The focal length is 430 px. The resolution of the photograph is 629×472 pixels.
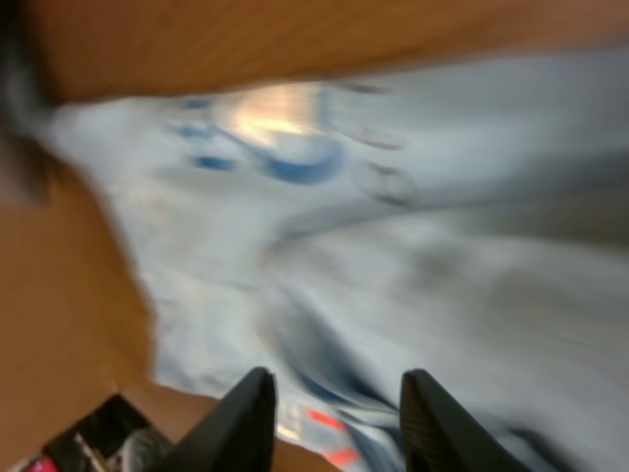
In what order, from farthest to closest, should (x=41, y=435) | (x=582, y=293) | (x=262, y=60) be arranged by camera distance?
1. (x=41, y=435)
2. (x=262, y=60)
3. (x=582, y=293)

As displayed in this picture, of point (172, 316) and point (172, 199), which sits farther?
point (172, 316)

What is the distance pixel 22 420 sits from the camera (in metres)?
0.78

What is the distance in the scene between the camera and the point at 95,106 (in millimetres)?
285

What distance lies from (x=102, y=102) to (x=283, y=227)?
0.611 ft

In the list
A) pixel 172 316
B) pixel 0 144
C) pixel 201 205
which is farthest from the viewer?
pixel 0 144

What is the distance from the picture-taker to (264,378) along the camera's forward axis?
86 mm

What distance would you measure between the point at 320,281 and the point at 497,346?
7.2 centimetres

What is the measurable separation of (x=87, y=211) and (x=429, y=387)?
16.98 inches

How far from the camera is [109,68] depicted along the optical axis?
0.27 m

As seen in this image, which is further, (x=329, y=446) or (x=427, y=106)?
(x=329, y=446)

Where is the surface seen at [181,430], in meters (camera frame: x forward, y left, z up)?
(0.523, 0.161, -0.236)

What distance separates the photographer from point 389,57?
0.13m

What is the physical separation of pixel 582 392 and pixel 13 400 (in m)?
0.91

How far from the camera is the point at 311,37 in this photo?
0.15m

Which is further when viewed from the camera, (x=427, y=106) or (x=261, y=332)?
(x=261, y=332)

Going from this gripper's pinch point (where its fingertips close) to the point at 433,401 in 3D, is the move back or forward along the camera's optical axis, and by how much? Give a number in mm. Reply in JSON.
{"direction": "back", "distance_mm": 22}

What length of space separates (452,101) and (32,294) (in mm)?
839

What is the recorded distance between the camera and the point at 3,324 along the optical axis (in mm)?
735

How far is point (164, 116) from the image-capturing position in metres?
0.23

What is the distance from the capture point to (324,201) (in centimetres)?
16.8

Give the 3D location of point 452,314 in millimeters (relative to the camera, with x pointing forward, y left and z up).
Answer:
(140, -46, -26)

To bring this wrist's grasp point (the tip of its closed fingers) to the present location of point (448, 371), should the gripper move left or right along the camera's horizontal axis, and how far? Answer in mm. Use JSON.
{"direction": "right", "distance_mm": 43}

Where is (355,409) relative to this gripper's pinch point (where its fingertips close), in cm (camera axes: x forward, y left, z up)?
(9.2, -1.3, -4.2)

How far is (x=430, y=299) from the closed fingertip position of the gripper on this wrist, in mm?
61

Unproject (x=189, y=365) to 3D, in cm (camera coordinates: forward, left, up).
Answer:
(34.1, 9.8, -10.2)

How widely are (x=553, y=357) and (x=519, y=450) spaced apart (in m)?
0.04
